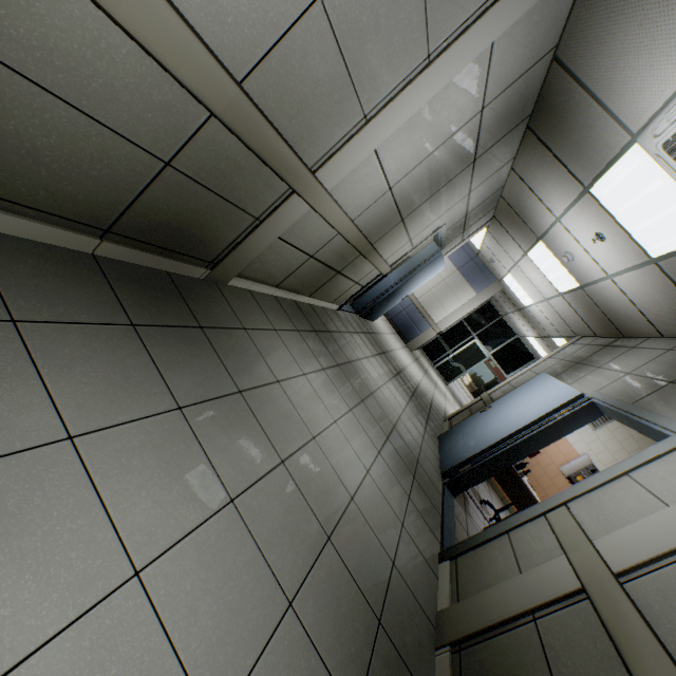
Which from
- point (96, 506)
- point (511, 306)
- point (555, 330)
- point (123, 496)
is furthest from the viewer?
point (511, 306)

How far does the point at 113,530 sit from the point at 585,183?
15.7 feet

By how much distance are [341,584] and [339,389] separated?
6.32ft

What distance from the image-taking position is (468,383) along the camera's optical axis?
37.6 meters

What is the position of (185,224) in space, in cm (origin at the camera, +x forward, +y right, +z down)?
(205, -93, -69)

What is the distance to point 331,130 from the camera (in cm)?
210

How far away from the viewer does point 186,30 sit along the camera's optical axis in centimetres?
119

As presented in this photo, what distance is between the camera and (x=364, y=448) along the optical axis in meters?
3.14

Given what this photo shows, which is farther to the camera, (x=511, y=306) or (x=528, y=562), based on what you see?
(x=511, y=306)

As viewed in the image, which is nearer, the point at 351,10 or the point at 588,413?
the point at 351,10

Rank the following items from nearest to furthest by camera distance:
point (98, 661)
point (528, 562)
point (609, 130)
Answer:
point (98, 661) < point (528, 562) < point (609, 130)

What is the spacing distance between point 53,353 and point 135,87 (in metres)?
1.07

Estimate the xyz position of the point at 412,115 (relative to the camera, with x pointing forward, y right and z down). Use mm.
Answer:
(2410, 531, -1585)

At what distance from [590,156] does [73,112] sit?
4.09 m

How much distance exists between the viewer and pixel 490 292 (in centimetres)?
998

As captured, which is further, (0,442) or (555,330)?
(555,330)

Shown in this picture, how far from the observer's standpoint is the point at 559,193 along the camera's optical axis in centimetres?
417

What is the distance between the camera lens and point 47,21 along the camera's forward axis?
39.9 inches

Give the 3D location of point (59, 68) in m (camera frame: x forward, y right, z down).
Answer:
(1.12, -0.92, -0.89)

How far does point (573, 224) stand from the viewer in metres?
4.36

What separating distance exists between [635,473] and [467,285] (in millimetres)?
8362

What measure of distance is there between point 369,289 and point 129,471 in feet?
19.7

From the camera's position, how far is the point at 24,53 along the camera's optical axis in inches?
41.0
